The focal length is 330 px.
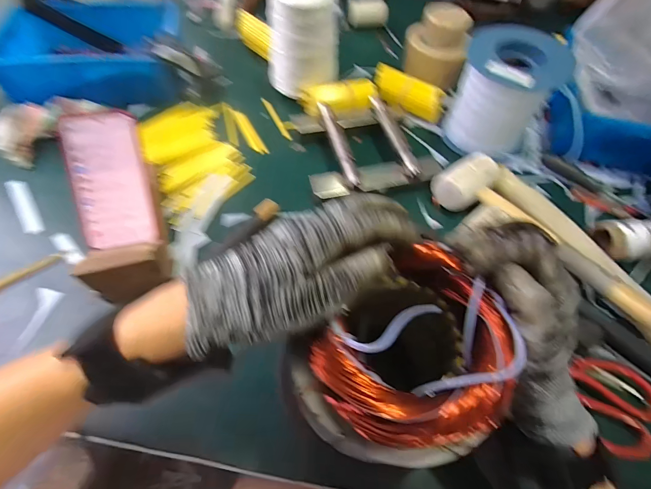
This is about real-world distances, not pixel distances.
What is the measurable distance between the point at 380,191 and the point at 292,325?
360mm

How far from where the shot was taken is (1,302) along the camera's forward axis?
1.297 ft

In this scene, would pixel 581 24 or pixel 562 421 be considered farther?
pixel 581 24

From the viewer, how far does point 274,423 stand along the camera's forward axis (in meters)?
0.344

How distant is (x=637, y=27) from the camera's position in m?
0.484

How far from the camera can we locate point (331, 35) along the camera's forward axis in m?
0.550

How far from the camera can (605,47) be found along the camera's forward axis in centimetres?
51.7

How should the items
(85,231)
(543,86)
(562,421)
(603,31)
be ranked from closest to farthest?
(562,421), (85,231), (543,86), (603,31)

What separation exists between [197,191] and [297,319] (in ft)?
1.222

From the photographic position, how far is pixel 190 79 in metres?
0.620

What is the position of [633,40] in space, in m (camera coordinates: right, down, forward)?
(0.450, -0.298, 0.488)

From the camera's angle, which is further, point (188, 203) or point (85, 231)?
point (188, 203)

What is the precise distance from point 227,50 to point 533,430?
0.792 metres

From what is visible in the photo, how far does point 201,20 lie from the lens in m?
0.738

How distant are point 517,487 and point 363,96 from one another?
55.1 centimetres

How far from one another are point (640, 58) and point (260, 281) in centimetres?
64.3

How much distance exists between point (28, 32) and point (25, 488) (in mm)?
846

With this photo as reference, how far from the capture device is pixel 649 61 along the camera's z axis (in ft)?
1.549

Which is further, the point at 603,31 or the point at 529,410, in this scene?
the point at 603,31

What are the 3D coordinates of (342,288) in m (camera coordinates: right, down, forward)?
(0.009, 0.024, 0.183)

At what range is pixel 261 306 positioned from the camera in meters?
0.180

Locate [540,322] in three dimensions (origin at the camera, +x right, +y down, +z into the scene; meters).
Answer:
(0.126, 0.046, 0.196)

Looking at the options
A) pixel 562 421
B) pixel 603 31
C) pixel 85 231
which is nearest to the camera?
pixel 562 421
